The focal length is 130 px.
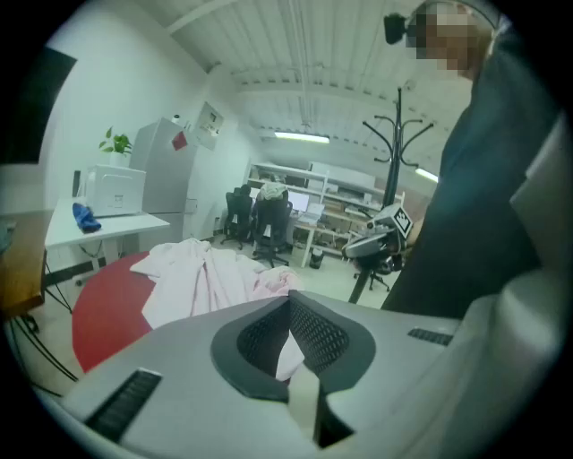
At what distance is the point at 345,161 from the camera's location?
3.148 meters

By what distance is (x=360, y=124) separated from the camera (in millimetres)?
1912

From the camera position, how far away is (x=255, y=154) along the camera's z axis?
3.066 m

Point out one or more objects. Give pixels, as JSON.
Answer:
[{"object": "pink garment", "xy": [211, 274]}]

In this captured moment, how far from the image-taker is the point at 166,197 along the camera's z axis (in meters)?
0.965

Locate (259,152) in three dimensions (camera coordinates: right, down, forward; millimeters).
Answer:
(-737, -2001, 3227)

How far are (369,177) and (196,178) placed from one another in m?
3.984

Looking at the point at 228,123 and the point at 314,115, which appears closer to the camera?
the point at 228,123

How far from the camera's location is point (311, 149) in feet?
10.515

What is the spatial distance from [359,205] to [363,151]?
132.6 cm

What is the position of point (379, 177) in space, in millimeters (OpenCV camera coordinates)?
(2577, -1451, 3204)

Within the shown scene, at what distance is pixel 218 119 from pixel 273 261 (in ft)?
7.592

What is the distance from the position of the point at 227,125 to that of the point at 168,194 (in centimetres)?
153.9

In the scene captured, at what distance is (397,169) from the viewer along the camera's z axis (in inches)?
20.81

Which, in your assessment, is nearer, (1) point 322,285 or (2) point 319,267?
(1) point 322,285

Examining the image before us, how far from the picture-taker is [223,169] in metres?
2.062

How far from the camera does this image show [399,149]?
489mm

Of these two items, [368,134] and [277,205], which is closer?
[277,205]
